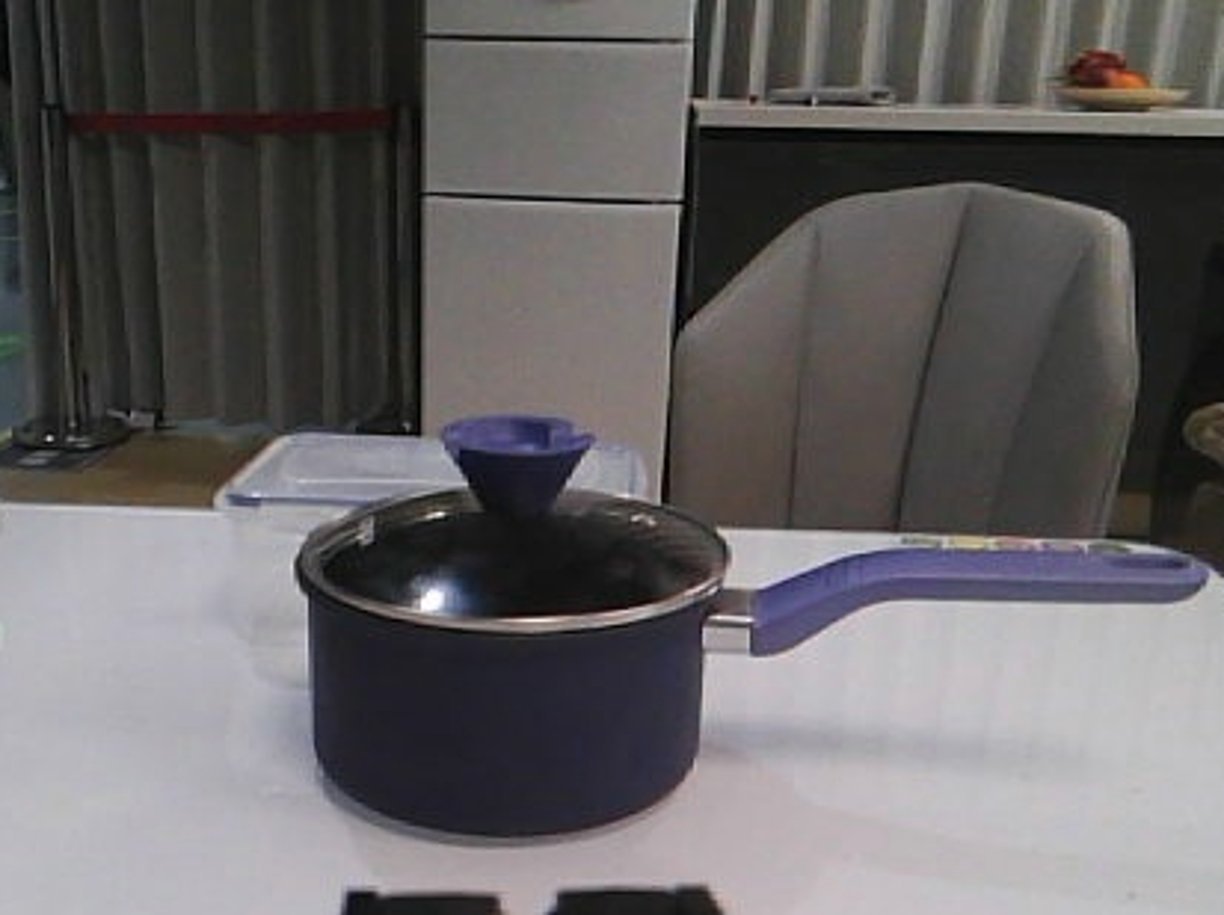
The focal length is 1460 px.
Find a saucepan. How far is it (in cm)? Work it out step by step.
Position in the image: (514, 632)
Endpoints: (310, 648), (1173, 552)
Apparent size = sqrt((1173 - 310)^2 + (648 - 552)^2) = 868 px
Actual size ≈ 34.2 cm
Distance from the camera = focal length * actual size / apparent size = 1460 * 34.2 / 868 = 57.5 cm
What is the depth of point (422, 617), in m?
0.541
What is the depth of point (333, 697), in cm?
59.1
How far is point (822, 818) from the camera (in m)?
0.599
